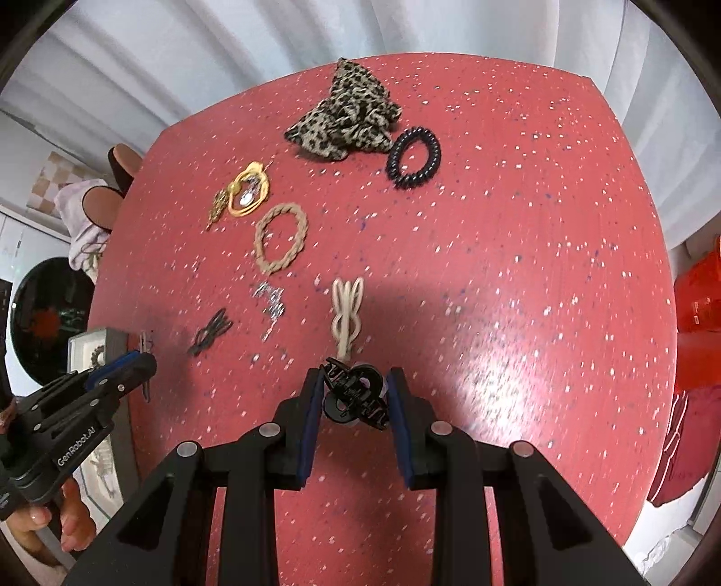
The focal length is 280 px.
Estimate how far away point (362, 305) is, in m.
0.188
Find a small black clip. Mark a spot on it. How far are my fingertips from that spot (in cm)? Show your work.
Where the fingertips would meet: at (355, 385), depth ≈ 12.9 cm
Small black clip: at (354, 397), depth ≈ 10.6 cm
Forward = object depth − fingertip depth = 10.6 − 12.9 = -2.3 cm
Right of the fingertips ≈ -0.1 cm
Down from the fingertips ≈ -0.2 cm
Straight-line distance = √(forward² + right² + down²) = √((-2.3)² + (-0.1)² + (-0.2)²) = 2.3 cm
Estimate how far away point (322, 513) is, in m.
0.164
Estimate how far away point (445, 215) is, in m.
0.184
